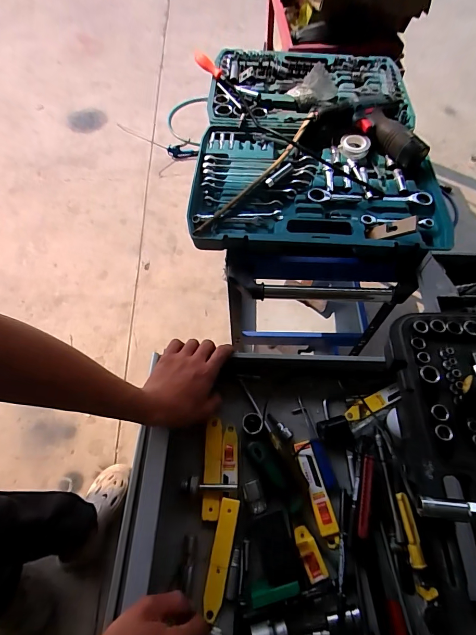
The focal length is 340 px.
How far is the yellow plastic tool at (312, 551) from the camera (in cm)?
43.1
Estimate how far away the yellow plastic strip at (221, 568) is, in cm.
42.7
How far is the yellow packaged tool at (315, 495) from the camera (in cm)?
46.5
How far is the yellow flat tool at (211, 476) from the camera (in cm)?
48.1
